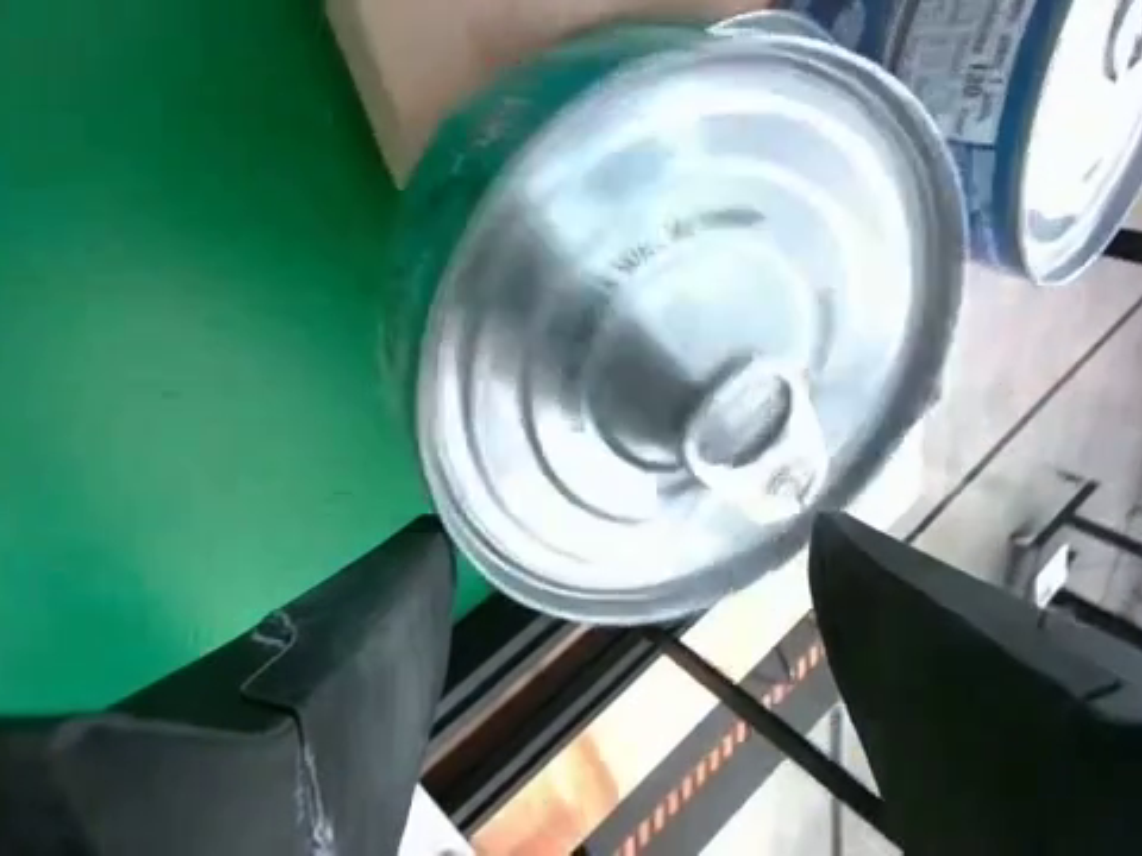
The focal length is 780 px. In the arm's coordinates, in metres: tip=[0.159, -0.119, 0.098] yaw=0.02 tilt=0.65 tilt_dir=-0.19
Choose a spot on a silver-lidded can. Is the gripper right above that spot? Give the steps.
Silver-lidded can: at (688, 310)
Spot straight below the gripper: (611, 526)
Offset right in the picture ≈ 0.012 m
Offset up in the picture ≈ 0.032 m
Picture right, in the arm's axes = (cos(yaw), sin(yaw)) = (cos(0.02), sin(0.02)) = (1.000, 0.020)
Picture up, in the arm's axes = (-sin(yaw), cos(yaw)) = (-0.020, 1.000)
Move = offset right * picture right + offset up * picture up = 0.012 * (1.000, 0.020) + 0.032 * (-0.020, 1.000) = (0.011, 0.032) m
Target = tip + move = (0.159, -0.119) + (0.011, 0.032) = (0.170, -0.087) m
Length of the move = sqrt(0.011^2 + 0.032^2) = 0.034 m
Lined up (within 0.02 m)? 0.034 >= 0.02, so no
